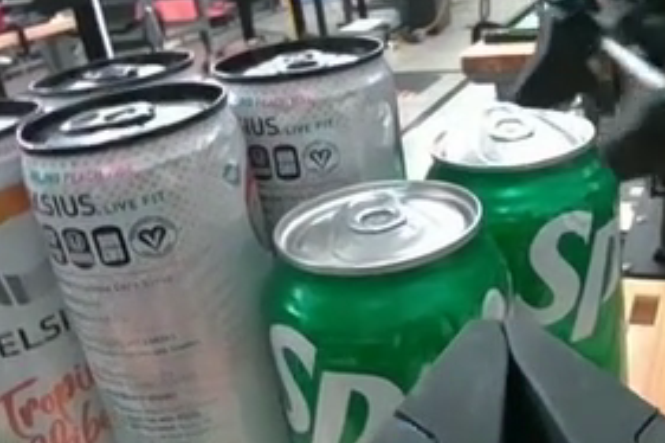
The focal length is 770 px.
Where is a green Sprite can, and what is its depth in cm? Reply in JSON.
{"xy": [391, 273], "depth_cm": 17.7}
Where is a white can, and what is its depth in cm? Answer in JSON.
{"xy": [313, 86], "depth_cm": 21.9}
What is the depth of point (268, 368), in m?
0.213
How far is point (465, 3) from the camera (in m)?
5.575
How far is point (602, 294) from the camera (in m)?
0.241
